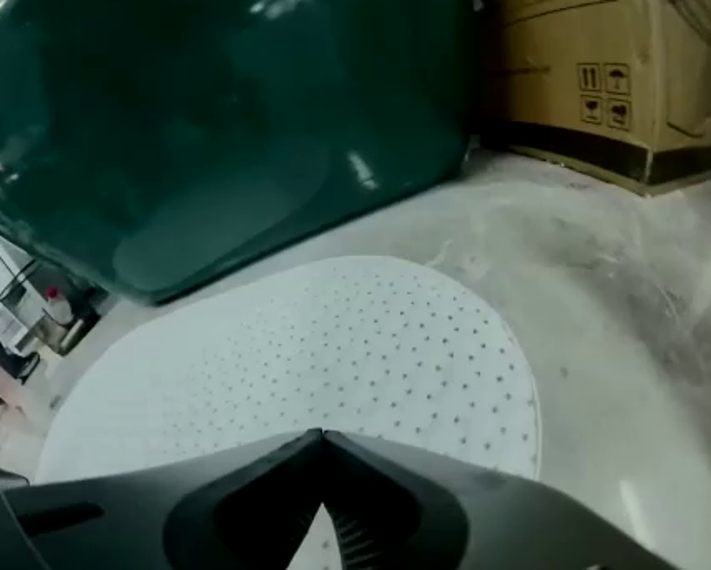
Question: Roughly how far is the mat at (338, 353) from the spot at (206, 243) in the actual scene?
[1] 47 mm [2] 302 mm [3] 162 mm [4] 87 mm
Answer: 2

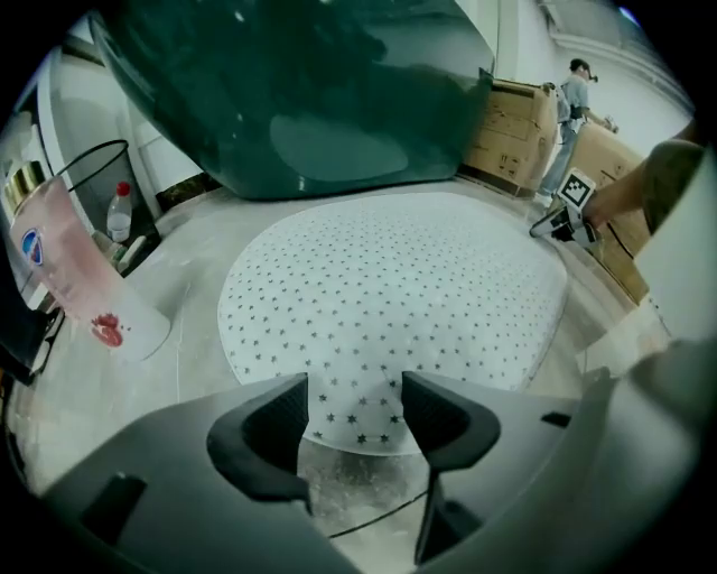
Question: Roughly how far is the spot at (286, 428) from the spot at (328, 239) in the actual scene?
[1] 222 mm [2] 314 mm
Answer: 1

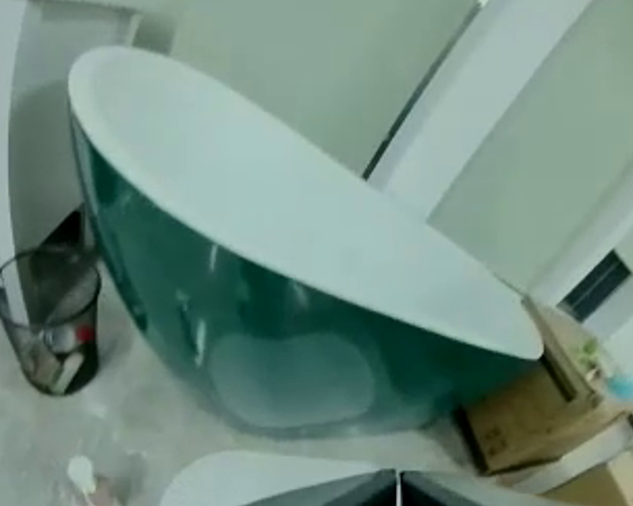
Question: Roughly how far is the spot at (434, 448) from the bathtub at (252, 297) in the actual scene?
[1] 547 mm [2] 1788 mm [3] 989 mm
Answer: 3

